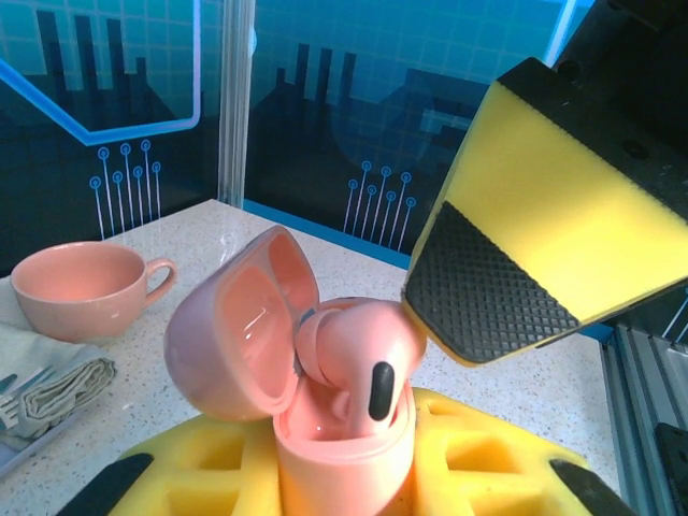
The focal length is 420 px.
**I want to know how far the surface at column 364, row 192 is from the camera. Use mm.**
Estimated at 747 millimeters.

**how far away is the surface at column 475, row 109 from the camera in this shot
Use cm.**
Looks like 61.8 centimeters.

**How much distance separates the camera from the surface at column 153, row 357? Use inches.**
Approximately 17.1 inches.

